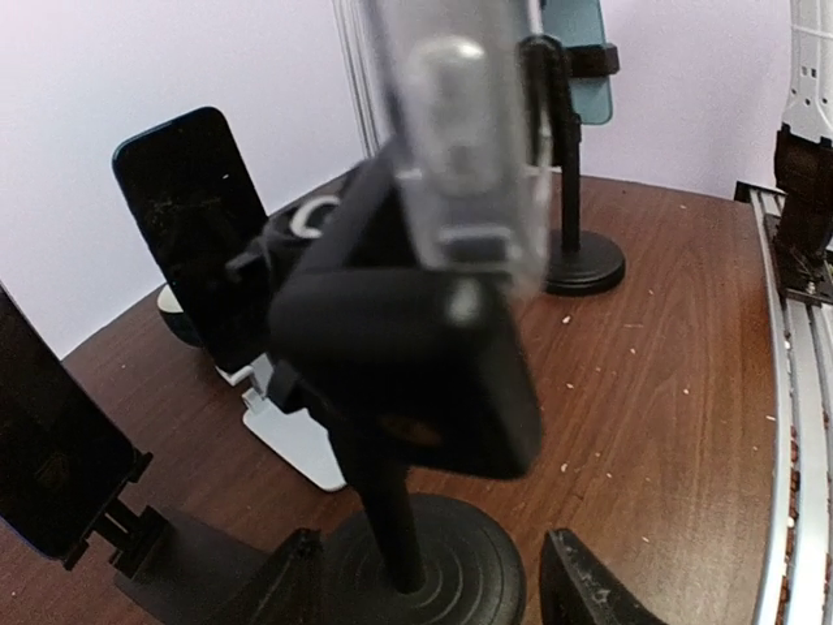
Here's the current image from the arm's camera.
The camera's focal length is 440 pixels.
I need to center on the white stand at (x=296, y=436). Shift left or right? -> Left.
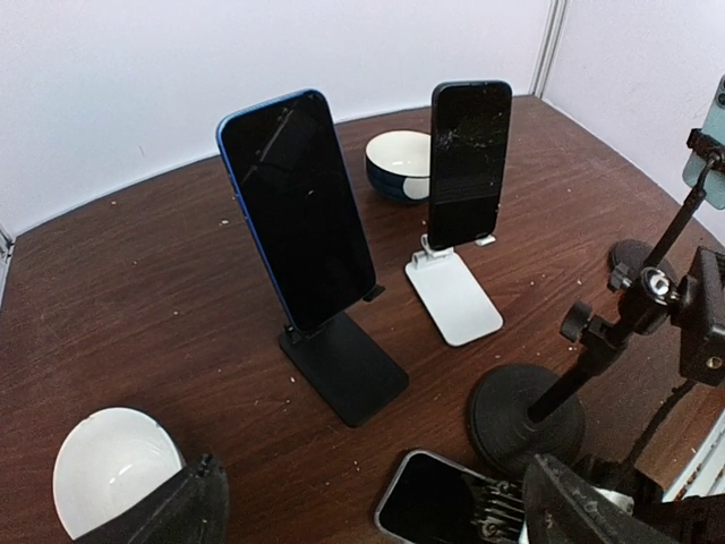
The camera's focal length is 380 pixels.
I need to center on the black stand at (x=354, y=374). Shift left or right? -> Left.
